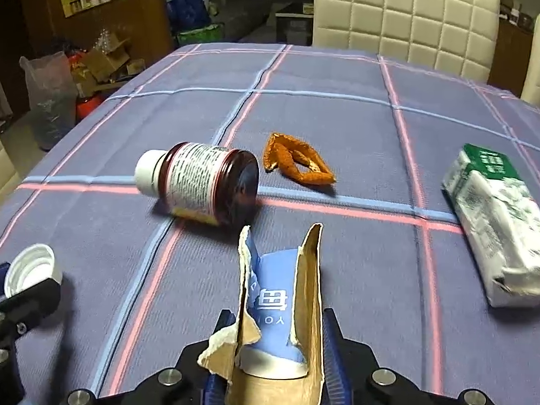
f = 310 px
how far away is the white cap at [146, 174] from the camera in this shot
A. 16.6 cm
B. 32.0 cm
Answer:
A.
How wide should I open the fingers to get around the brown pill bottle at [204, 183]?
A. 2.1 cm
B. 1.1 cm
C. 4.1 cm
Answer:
C.
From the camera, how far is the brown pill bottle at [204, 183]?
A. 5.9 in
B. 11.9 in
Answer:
A.
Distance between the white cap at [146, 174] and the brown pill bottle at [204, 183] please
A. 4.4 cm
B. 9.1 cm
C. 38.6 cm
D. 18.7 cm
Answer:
A.
